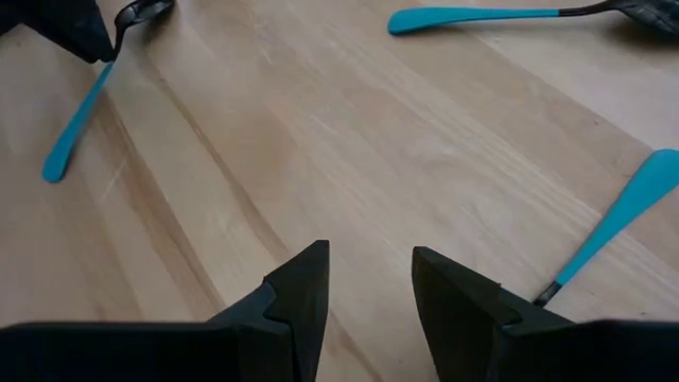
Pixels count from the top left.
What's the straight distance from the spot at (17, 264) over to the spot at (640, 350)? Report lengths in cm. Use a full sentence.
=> Between the spot at (17, 264) and the spot at (640, 350), the distance is 33.7 cm.
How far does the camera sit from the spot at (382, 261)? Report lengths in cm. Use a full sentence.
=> Looking through the camera, the spot at (382, 261) is about 18.9 cm away.
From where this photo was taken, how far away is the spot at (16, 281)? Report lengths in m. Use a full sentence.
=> The spot at (16, 281) sits 0.238 m from the camera.
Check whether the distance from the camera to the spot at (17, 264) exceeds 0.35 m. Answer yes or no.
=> no
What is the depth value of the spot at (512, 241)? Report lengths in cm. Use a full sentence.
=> The spot at (512, 241) is at a depth of 17.9 cm.
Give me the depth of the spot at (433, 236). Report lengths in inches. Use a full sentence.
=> The camera sees the spot at (433, 236) at a depth of 7.4 in.
